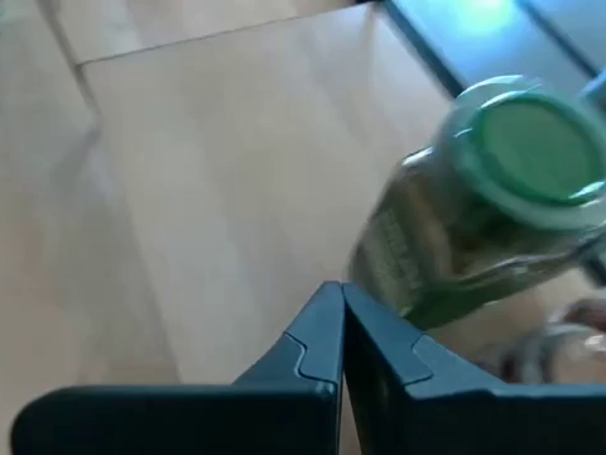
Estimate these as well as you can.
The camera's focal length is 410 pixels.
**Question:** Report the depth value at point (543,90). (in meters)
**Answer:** 0.103 meters

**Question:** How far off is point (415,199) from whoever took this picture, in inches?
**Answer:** 4.6 inches

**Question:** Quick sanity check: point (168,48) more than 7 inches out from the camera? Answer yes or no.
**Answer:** yes

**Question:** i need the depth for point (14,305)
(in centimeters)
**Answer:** 21.0 centimeters

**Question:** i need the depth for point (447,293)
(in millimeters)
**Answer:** 120 millimeters

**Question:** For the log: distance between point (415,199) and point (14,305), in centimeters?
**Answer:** 21.1 centimeters

